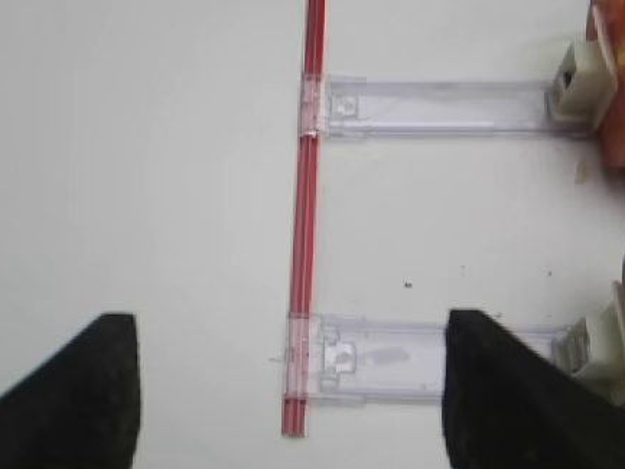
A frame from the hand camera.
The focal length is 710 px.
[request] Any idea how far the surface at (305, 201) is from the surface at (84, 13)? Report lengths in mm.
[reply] The distance is about 192 mm.
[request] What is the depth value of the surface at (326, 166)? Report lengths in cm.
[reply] Estimated at 37.5 cm.
